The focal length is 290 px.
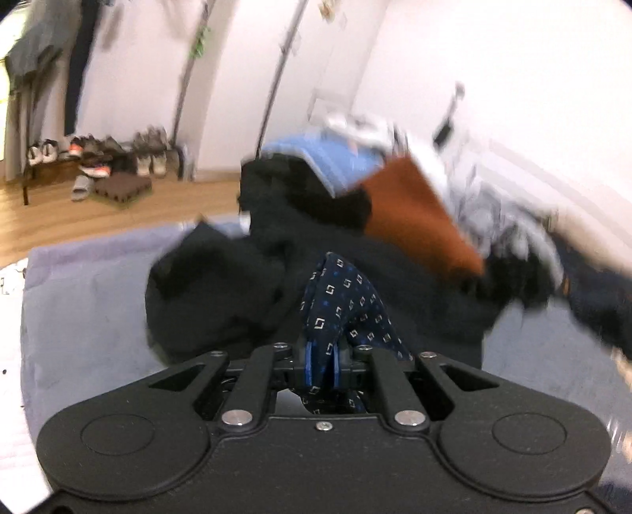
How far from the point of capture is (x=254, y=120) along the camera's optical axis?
5.181ft

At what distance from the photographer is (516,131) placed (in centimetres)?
131.6

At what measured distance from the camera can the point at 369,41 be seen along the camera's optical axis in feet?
5.740

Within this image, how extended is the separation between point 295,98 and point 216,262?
70.19 inches

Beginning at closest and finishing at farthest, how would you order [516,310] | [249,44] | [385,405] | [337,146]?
[385,405], [516,310], [337,146], [249,44]

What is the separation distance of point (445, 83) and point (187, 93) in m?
1.629

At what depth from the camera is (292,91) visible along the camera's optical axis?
1626 millimetres

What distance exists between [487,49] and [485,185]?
92.1 cm

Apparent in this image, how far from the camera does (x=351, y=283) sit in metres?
0.150

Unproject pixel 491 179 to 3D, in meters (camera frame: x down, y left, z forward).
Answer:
(-0.466, -0.974, 1.465)

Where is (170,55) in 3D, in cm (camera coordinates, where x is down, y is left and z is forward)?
(-124.7, 93.3, 129.5)

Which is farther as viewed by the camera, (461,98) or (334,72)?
(334,72)

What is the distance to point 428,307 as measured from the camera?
12.16 inches

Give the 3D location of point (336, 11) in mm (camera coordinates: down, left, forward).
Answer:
(-1618, -86, 1410)

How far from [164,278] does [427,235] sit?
0.940 ft

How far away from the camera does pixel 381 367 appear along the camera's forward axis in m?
0.087

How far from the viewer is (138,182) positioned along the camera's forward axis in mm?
1230

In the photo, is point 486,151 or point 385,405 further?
point 486,151

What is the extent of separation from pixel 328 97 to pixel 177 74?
3.475ft

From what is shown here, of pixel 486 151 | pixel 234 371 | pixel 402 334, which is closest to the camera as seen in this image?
pixel 234 371

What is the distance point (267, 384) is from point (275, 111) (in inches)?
72.79

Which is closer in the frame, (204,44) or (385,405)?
(385,405)

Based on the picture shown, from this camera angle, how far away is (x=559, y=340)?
0.450 meters
